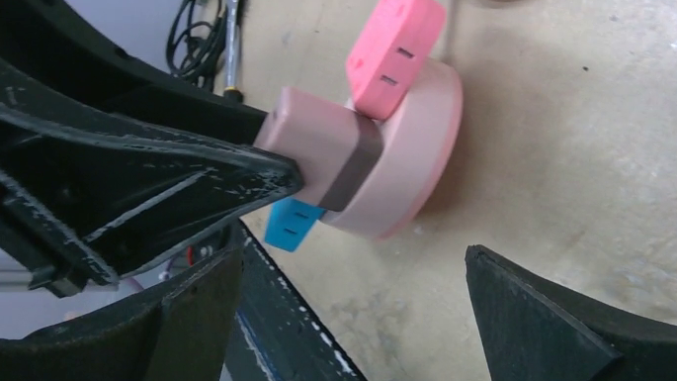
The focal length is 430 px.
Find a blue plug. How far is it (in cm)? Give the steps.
Position in the image: (295, 215)
Edges: (269, 217), (308, 231)
Size in the image = √((308 − 269)² + (231 − 217)²) = 41 px
True size ≈ 2.1 cm
Depth = focal length × true size / size in the image = 430 × 2.1 / 41 = 22.0 cm
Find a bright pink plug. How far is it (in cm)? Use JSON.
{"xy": [405, 24], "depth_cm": 16.3}
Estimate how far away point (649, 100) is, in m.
0.163
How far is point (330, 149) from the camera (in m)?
0.169
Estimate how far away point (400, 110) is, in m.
0.177
